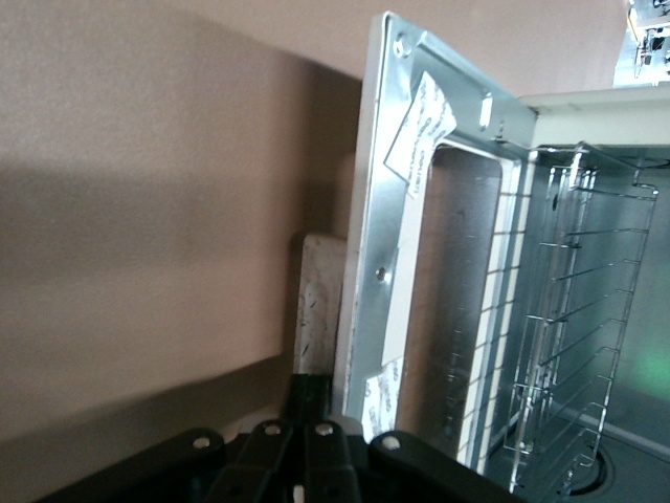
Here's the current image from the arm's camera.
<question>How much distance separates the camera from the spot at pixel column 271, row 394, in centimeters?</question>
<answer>about 18.1 cm</answer>
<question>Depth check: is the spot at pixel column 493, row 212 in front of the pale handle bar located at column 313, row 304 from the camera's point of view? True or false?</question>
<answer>false</answer>
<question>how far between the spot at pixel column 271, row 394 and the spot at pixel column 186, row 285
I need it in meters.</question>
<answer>about 0.070 m</answer>
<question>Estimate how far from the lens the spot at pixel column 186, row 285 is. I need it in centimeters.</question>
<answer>about 14.1 cm</answer>
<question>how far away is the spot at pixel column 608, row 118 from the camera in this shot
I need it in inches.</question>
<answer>about 8.4 in</answer>
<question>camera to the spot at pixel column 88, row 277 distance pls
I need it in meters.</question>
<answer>about 0.117 m</answer>
